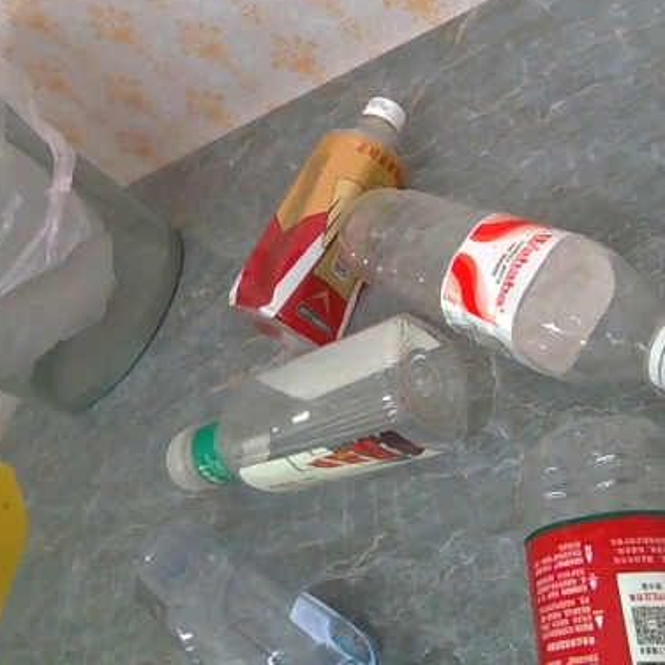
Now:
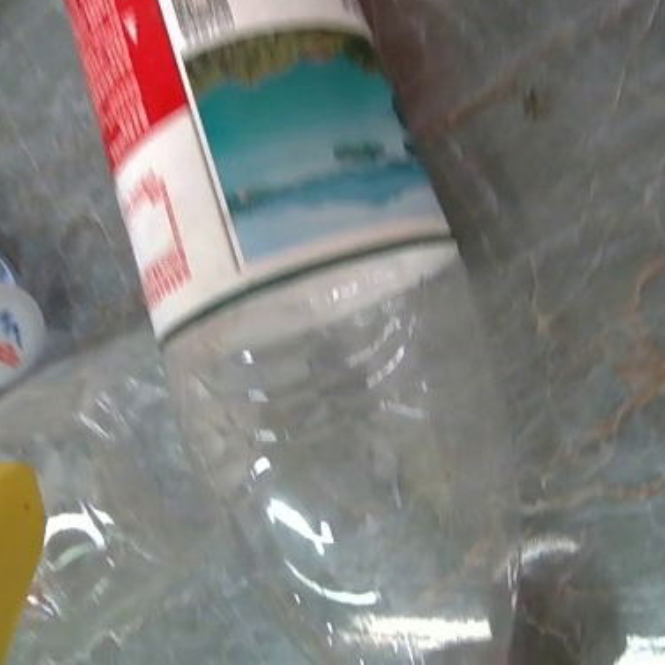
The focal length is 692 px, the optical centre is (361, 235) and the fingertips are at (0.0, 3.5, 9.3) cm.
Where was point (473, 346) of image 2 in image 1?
out of view
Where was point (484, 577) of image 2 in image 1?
out of view
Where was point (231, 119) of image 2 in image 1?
out of view
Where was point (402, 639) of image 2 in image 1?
out of view
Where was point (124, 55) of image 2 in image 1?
[589, 634]
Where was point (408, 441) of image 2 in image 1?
out of view
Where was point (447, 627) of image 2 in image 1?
out of view
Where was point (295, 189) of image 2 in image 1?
out of view
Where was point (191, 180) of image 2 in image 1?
out of view
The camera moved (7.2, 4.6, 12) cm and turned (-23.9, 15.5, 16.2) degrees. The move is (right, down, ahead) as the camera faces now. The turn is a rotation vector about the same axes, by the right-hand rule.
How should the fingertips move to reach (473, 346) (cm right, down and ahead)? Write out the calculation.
Same point in image 1: out of view, so can't triangulate
Estimated depth: about 13.8 cm
Right of the camera = (x - centre x) * depth / focal length = (473 - 361) * 13.8 / 692 = 2.2 cm
Down from the camera = (y - centre y) * depth / focal length = (346 - 235) * 13.8 / 692 = 2.2 cm
Offset = (right, down, depth) - fingertips = (2.2, 2.2, 13.8) - (0.0, 3.5, 9.3) = (2.2, -1.3, 4.5) cm
If I closed now, would that point be between the fingertips? no
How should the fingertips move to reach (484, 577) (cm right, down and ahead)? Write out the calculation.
Same point in image 1: out of view, so can't triangulate
Estimated depth: about 14.8 cm
Right of the camera = (x - centre x) * depth / focal length = (484 - 361) * 14.8 / 692 = 2.6 cm
Down from the camera = (y - centre y) * depth / focal length = (577 - 235) * 14.8 / 692 = 7.3 cm
Offset = (right, down, depth) - fingertips = (2.6, 7.3, 14.8) - (0.0, 3.5, 9.3) = (2.6, 3.8, 5.5) cm
If I closed now, would that point be between the fingertips? no
